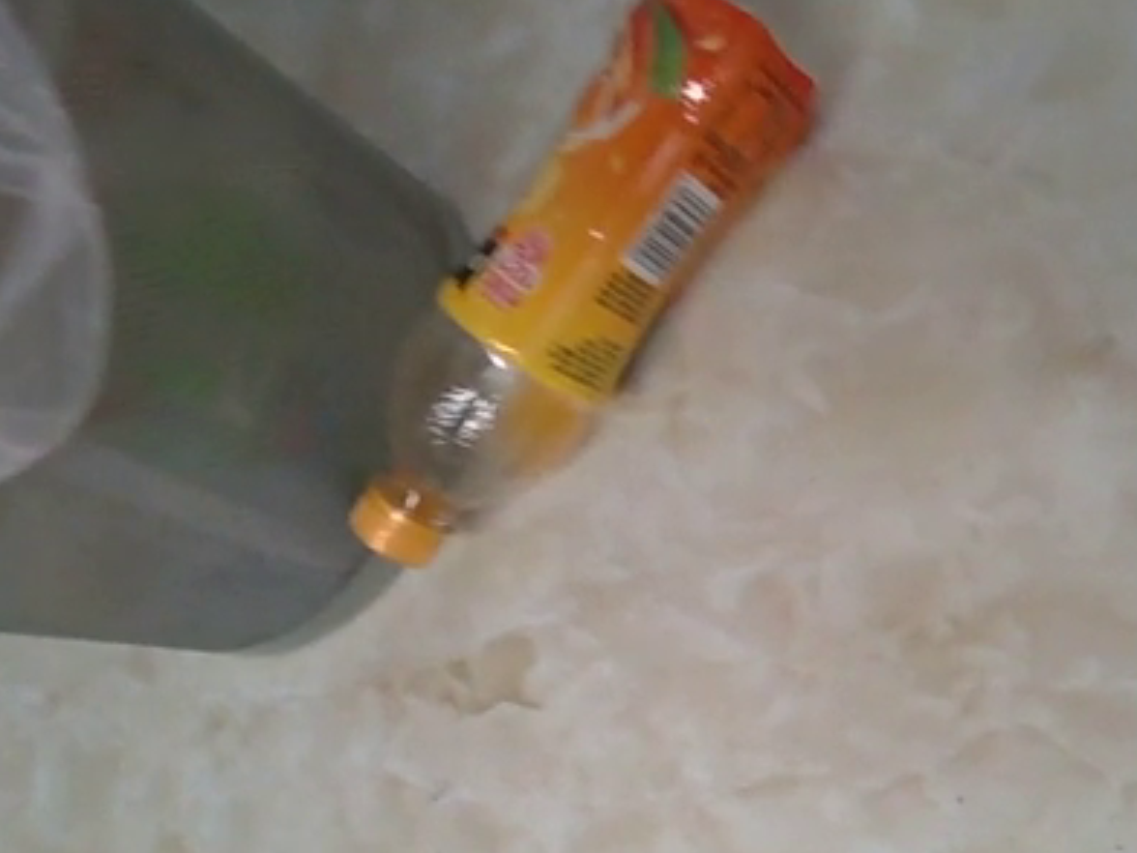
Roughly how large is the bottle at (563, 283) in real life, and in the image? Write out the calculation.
Actual span ~ 20.0 cm
Edges: (372, 544), (757, 21)
Apparent span = sqrt((757 - 372)**2 + (544 - 21)**2) = 649 px
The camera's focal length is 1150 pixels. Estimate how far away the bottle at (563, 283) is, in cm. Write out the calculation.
Depth = focal length * actual span / apparent span = 1150 * 20.0 / 649 = 35.4 cm
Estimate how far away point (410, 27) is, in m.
0.499
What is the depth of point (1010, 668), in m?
0.302
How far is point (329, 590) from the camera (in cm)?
41.1
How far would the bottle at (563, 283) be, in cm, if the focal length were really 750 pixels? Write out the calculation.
Depth = focal length * actual span / apparent span = 750 * 20.0 / 649 = 23.1 cm
